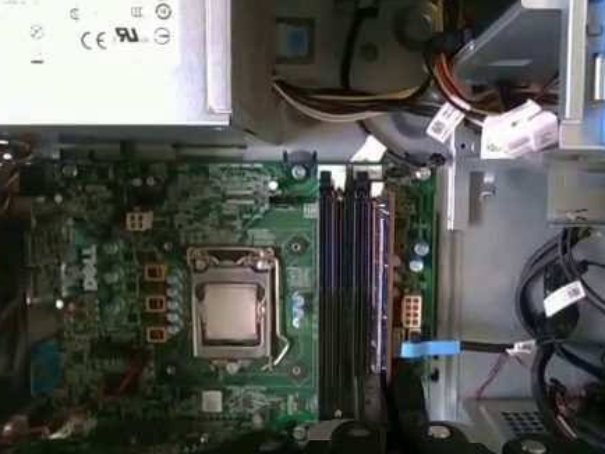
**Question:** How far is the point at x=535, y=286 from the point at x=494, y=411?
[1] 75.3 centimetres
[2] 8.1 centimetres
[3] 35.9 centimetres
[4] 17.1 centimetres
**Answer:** 2

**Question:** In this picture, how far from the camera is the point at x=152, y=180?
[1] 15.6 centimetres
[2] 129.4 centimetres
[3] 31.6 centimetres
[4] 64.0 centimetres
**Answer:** 3

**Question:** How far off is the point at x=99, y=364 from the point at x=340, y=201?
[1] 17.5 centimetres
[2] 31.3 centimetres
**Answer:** 1

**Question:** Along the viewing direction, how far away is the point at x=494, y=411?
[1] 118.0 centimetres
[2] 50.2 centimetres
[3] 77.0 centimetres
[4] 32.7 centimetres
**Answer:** 4

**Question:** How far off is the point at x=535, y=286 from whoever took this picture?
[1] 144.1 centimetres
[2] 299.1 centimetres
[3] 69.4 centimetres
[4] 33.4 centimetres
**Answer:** 4

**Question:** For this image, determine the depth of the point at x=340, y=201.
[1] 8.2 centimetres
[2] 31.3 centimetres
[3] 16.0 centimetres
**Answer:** 2

